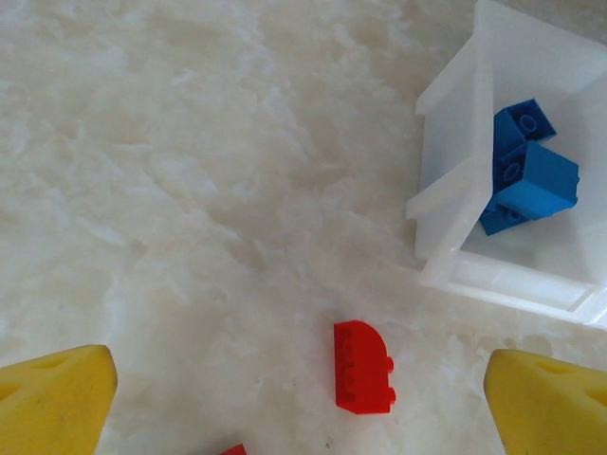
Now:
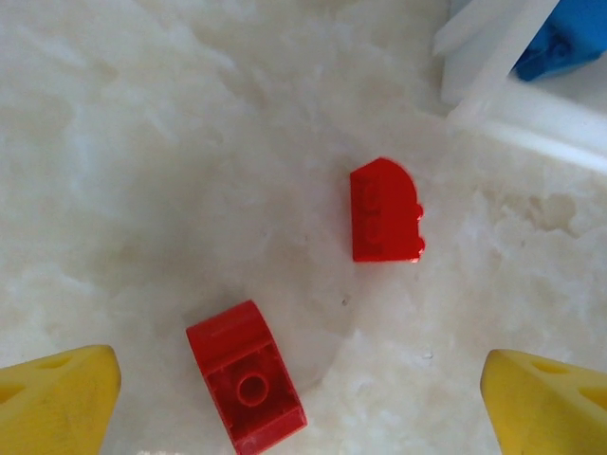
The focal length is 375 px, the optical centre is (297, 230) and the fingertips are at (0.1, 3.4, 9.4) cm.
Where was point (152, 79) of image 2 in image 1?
[173, 252]
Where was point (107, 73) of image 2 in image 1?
[140, 250]
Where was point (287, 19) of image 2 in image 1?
[283, 197]
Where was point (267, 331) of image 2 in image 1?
out of view
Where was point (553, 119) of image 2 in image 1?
[511, 279]
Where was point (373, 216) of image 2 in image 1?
[349, 368]
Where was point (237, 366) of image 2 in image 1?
out of view
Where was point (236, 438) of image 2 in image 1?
out of view
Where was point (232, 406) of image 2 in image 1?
out of view
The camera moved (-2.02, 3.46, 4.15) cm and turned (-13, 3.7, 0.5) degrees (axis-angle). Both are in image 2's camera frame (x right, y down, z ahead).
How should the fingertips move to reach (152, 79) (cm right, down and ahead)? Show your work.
Match in image 1: (173, 252)
Lens distortion: small
Without the rotation = (173, 252) rotated by (13, -3.7, -0.5) degrees = (144, 167)
Parallax in y = 167 - 79 = 88 px
Pixels from centre = 167 - 230 = -63 px
Depth = (focal length * move down - pixels from centre * move ahead) / parallax = (375 * 3.46 - (-63) * 4.15) / 88 = (1297.5 - (-261.45)) / 88 = 1558.95 / 88 = 17.7 cm
Right of the camera = (x - centre x) * depth / focal length = (152 - 297) * 17.7 / 375 = -6.8 cm
Down from the camera = (y - centre y) * depth / focal length = (79 - 230) * 17.7 / 375 = -7.1 cm
Offset = (right, down, depth) - fingertips = (-6.8, -7.1, 17.7) - (0.1, 3.4, 9.4) = (-6.9, -10.5, 8.3) cm
Between the fingers? no
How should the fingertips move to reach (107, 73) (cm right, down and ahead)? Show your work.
Match in image 1: (140, 250)
Lens distortion: small
Without the rotation = (140, 250) rotated by (13, -3.7, -0.5) degrees = (108, 165)
Parallax in y = 165 - 73 = 92 px
Pixels from centre = 165 - 230 = -65 px
Depth = (focal length * move down - pixels from centre * move ahead) / parallax = (375 * 3.46 - (-65) * 4.15) / 92 = (1297.5 - (-269.75)) / 92 = 1567.25 / 92 = 17.0 cm
Right of the camera: about -8.7 cm
Down from the camera: about -7.3 cm
Offset = (right, down, depth) - fingertips = (-8.7, -7.3, 17.0) - (0.1, 3.4, 9.4) = (-8.8, -10.7, 7.6) cm
Between the fingers? no
